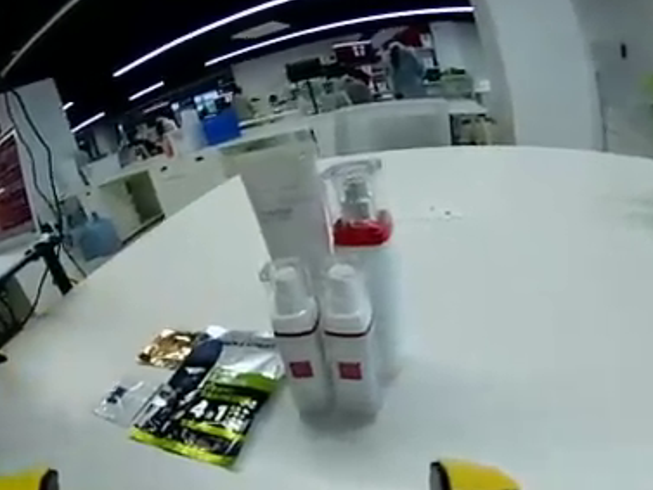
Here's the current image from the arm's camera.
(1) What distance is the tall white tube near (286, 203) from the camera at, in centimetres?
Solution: Close to 25 centimetres.
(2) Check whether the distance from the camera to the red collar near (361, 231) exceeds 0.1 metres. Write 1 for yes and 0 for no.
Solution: 1
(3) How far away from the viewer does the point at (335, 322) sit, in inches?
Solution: I'd estimate 8 inches.
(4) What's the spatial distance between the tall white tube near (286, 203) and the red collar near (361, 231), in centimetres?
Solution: The distance is about 6 centimetres.
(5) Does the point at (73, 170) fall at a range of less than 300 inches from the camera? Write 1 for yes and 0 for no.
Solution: 1
